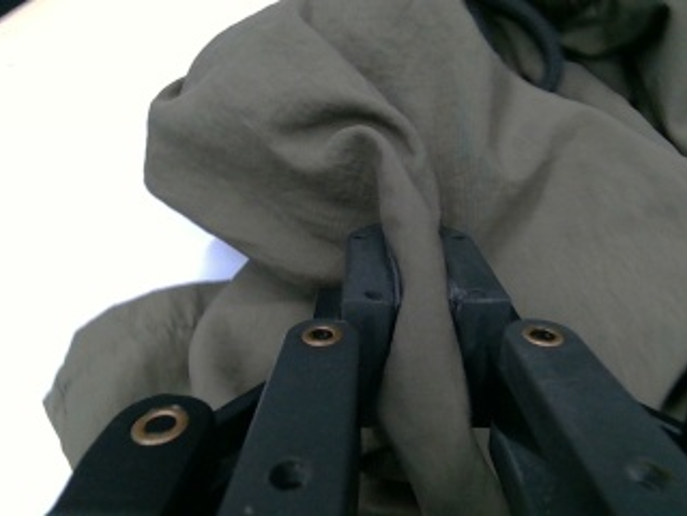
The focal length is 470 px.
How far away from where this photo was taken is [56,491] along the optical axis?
160mm

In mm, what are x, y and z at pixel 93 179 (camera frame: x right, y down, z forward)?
(-120, -38, 231)

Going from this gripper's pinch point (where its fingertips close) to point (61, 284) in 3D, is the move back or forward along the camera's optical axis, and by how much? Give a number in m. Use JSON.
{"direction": "forward", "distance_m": 0.091}

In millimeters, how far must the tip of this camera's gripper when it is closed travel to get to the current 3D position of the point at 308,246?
27

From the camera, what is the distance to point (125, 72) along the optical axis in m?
0.270

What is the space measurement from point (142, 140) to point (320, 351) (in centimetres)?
20.8

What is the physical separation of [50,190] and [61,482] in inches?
5.37

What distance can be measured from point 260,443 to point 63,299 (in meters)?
0.178

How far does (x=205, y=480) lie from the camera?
60mm

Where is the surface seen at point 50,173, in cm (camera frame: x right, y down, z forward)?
(-14.4, -4.2, 23.7)

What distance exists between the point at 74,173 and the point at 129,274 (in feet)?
0.240

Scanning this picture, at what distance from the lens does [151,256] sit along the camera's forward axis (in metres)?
0.202

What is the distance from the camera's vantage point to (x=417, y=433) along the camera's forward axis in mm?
78

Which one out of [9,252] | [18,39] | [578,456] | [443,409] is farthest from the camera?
[18,39]

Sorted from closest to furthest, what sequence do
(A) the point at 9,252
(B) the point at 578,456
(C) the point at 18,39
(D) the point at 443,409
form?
(B) the point at 578,456, (D) the point at 443,409, (A) the point at 9,252, (C) the point at 18,39

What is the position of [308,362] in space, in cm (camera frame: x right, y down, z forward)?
(-0.5, 1.5, 6.9)

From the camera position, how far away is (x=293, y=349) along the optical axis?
0.072 metres

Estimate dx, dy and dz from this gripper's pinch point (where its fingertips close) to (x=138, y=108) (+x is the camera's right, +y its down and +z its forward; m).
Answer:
(-0.125, -0.081, 0.142)

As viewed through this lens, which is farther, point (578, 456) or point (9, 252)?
point (9, 252)

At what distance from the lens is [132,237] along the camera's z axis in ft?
0.686

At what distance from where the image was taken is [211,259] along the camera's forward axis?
7.77 inches

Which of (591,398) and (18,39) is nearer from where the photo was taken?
(591,398)

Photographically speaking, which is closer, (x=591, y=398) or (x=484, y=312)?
(x=591, y=398)

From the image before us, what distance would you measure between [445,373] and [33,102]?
0.288m

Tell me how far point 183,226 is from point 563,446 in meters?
0.186

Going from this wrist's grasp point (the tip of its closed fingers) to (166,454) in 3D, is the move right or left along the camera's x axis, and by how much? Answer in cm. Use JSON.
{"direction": "left", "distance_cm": 3.8}

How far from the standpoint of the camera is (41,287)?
203 millimetres
